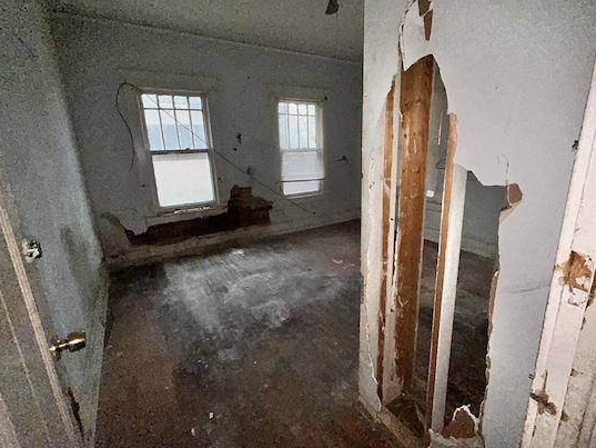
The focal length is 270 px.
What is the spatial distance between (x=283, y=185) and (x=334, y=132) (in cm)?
133

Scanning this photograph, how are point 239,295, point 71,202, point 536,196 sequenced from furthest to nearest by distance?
point 239,295, point 71,202, point 536,196

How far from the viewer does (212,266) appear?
11.7ft

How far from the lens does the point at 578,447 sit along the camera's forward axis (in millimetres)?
573

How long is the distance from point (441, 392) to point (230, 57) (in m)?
4.20

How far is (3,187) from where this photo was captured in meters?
0.66

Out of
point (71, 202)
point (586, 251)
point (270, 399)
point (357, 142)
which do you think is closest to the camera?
point (586, 251)

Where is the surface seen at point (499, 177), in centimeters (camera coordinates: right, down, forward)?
(55, -13, 70)

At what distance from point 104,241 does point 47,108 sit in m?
1.83

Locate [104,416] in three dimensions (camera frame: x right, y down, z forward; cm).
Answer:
(-108, 108, 165)

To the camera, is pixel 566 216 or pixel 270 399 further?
pixel 270 399

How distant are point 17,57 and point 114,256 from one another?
8.10 ft

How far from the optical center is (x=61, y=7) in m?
2.77

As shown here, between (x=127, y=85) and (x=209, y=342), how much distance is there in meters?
3.01

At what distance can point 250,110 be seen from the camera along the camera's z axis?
13.1 feet

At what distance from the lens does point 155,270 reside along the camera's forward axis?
11.5 feet

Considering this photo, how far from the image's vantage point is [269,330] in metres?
2.26

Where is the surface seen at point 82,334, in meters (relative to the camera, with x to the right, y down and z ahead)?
(-0.61, 0.31, 0.83)

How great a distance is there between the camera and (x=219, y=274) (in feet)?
10.9

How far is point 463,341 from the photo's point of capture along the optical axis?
6.45 ft

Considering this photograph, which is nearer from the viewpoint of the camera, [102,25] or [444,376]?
[444,376]

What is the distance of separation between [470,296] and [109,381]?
9.68 feet

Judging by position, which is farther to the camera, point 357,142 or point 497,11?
point 357,142
